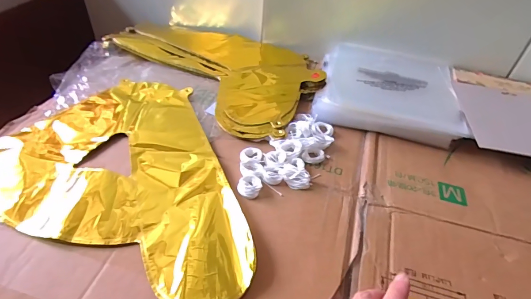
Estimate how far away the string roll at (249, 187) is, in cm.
41.1
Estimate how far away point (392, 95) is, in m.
0.57
